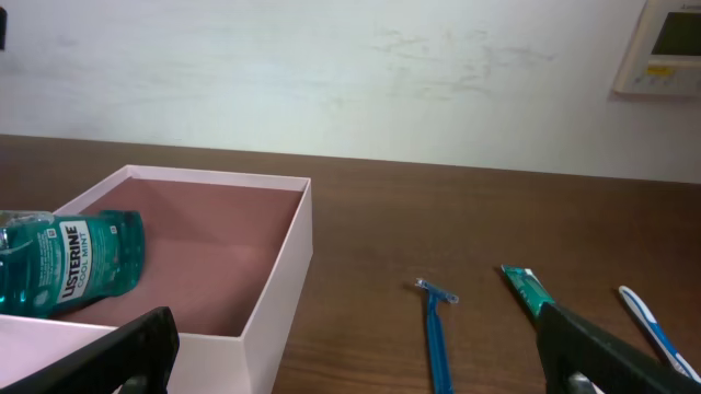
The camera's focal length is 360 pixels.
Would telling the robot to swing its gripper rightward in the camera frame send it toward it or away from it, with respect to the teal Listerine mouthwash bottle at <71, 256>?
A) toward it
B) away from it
B
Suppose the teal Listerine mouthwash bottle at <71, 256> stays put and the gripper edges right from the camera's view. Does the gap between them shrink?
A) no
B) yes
A
